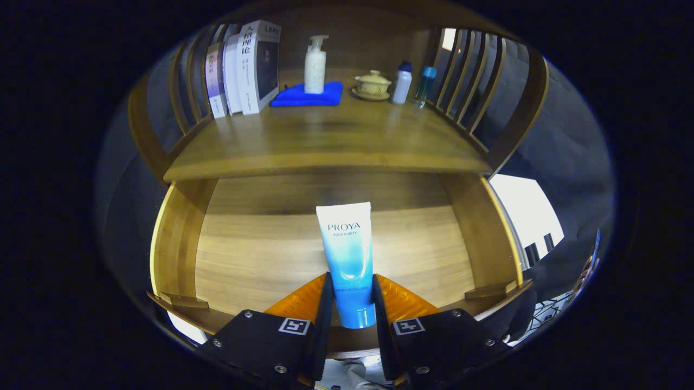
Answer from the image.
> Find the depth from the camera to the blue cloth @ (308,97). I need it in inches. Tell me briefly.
It's roughly 11.2 inches from the lens.
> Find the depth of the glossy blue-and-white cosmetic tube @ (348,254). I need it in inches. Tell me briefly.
It's roughly 4.7 inches from the lens.
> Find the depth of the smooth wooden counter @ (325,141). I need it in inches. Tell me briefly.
It's roughly 8.8 inches from the lens.
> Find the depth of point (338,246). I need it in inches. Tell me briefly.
It's roughly 4.7 inches from the lens.
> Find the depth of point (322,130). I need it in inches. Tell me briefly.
It's roughly 9.4 inches from the lens.
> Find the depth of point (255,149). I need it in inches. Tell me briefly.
It's roughly 8.0 inches from the lens.
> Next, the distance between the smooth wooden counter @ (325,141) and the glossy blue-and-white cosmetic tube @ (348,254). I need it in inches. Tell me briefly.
Estimated: 6.8 inches.
